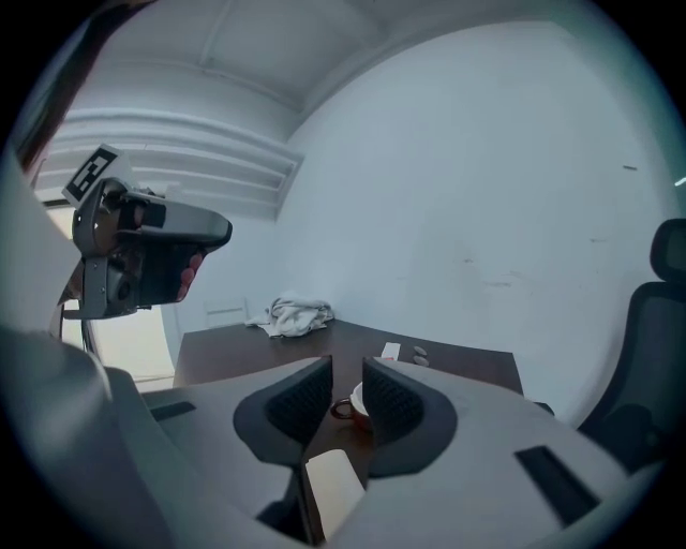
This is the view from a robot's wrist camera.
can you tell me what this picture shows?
a fisheye view past a gripper's black fingers of a dark table with a cup and a crumpled light cloth, with another handheld gripper on the left and a black chair on the right.
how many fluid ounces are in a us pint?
there are 16 fluid ounces in a us pint.
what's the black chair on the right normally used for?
sitting on
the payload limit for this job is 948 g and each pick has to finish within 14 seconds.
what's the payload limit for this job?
948 g
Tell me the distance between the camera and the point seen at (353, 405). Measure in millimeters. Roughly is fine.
246
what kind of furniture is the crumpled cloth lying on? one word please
table
